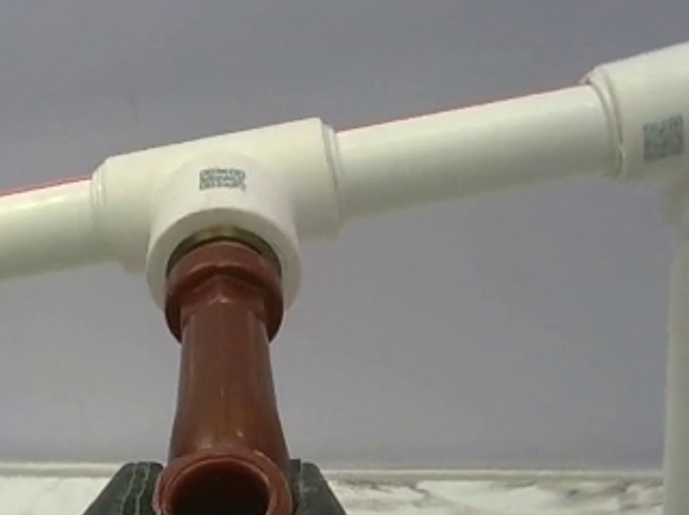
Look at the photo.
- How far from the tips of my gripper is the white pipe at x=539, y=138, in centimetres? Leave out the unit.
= 13.0
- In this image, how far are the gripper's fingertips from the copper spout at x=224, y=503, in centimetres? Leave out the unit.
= 1.6
